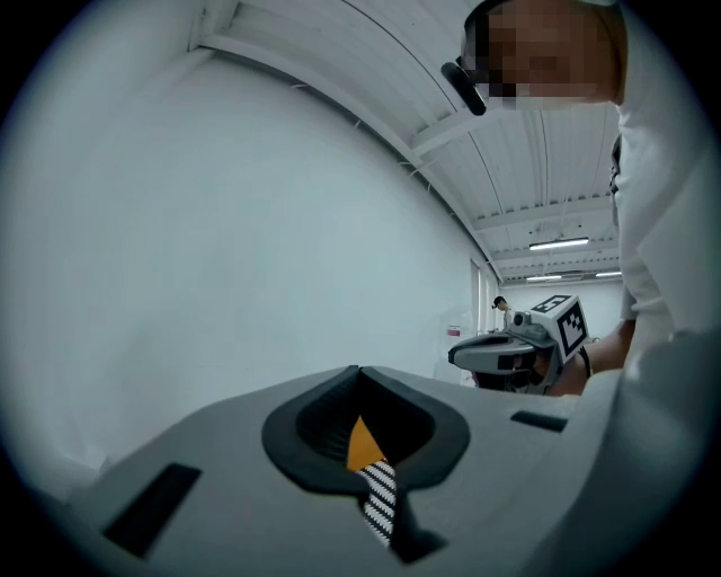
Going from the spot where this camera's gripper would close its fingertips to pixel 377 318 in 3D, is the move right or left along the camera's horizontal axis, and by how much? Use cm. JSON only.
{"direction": "right", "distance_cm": 14.2}

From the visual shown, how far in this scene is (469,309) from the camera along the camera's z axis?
4.926 feet

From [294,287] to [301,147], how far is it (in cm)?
85.5

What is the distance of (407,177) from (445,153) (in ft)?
1.56

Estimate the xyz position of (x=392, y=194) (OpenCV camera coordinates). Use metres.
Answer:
(0.313, -0.797, 1.306)

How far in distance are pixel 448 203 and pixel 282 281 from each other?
209.4 cm

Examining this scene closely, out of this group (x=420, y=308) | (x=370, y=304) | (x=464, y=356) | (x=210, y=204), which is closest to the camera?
(x=464, y=356)

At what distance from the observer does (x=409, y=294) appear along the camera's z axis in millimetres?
1339

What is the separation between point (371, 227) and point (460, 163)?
1363 mm

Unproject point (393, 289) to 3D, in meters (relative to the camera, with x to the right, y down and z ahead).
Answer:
(0.281, 0.003, 1.225)

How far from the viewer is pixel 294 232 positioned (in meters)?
0.80

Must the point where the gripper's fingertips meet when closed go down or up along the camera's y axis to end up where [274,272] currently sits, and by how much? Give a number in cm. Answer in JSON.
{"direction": "up", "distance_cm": 12.9}

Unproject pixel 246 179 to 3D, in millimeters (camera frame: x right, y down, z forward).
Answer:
(-521, -521, 645)

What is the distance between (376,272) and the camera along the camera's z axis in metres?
1.13

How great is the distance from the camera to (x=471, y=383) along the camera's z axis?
1337 mm

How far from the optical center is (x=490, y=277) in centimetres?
330.9

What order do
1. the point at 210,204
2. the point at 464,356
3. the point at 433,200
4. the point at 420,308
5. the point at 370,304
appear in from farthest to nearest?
the point at 433,200 → the point at 420,308 → the point at 370,304 → the point at 210,204 → the point at 464,356

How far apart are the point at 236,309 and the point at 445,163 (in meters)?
2.17

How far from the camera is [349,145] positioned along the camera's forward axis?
1.05m

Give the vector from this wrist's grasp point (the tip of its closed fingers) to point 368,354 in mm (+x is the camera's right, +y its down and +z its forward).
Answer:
(79, 371, 939)

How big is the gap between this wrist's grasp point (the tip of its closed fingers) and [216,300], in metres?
0.73

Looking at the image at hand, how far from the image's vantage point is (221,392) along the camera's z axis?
0.54 m

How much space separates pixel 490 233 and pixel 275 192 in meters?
3.32

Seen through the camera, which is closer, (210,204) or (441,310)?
(210,204)

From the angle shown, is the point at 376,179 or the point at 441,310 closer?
the point at 376,179

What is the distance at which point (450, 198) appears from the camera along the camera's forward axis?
1.73 metres

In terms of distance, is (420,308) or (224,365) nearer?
(224,365)
